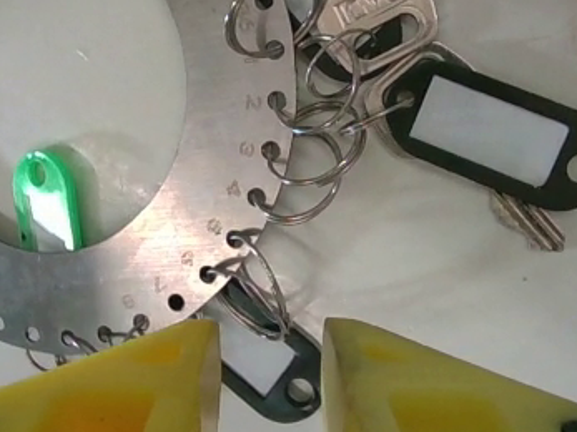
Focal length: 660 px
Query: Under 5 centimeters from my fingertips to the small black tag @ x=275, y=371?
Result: No
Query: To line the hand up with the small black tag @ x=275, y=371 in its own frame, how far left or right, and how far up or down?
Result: Right: 0.1 centimeters / down: 5.5 centimeters
